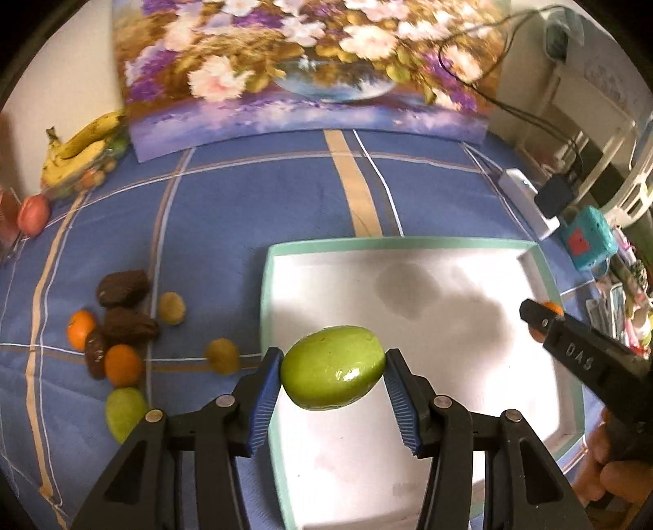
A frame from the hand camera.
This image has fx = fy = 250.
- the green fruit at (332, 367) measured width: 45mm
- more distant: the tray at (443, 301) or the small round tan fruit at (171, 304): the tray
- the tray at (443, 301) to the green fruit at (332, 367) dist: 147mm
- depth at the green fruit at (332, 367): 94mm
